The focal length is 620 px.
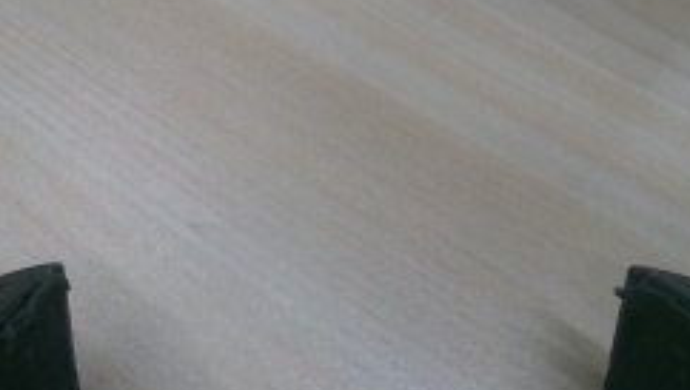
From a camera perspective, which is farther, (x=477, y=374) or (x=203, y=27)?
(x=203, y=27)

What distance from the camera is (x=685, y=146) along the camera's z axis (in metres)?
0.136

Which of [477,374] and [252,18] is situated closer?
[477,374]

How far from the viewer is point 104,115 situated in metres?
0.127

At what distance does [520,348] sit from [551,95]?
0.059 m

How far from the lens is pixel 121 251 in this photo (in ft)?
0.363

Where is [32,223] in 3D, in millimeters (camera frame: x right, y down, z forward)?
(-59, 5, 112)

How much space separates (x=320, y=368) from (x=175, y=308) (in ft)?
0.090

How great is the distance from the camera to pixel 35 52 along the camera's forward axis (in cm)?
13.5

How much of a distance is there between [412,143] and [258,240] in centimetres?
3.9

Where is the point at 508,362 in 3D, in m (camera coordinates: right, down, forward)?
(0.028, 0.029, 0.107)

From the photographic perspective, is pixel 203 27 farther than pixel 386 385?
Yes

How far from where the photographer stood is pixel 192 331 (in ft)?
0.341

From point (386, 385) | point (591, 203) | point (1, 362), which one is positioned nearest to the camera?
point (1, 362)

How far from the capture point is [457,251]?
11.8 centimetres

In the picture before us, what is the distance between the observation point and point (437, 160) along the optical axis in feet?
0.423

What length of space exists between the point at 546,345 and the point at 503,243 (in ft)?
0.068

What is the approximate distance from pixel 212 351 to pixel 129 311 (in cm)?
1.7

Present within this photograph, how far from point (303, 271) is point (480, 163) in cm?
4.3

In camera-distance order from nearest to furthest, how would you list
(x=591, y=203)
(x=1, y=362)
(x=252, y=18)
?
(x=1, y=362), (x=591, y=203), (x=252, y=18)

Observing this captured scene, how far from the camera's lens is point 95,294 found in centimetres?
10.6

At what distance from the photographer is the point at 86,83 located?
0.131 m

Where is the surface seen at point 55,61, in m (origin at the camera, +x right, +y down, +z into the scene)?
(-0.064, -0.030, 0.134)
